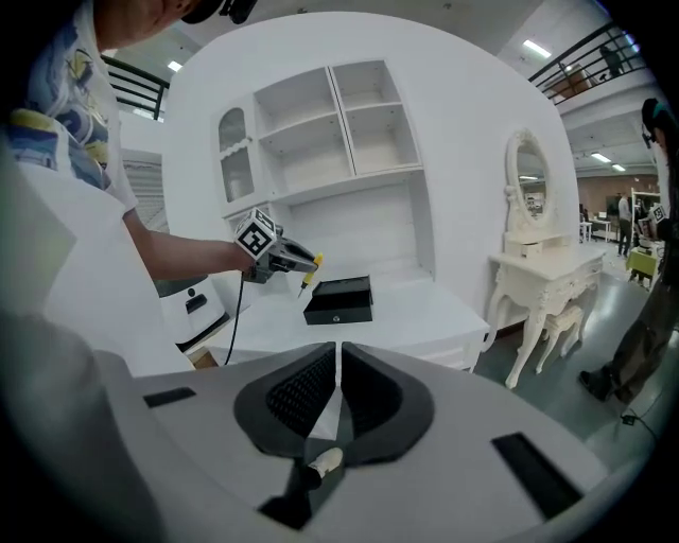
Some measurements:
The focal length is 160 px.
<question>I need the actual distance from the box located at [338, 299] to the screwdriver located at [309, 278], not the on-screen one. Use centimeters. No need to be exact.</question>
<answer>25</answer>
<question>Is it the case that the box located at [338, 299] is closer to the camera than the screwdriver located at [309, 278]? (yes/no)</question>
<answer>no</answer>
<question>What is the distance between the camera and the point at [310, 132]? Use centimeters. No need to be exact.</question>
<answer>64</answer>
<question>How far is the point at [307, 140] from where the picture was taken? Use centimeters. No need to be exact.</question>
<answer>71</answer>
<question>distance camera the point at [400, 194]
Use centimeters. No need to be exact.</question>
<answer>81</answer>
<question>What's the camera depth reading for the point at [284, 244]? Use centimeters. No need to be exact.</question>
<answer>37</answer>
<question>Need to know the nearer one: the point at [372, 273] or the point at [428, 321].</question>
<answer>point at [428, 321]</answer>
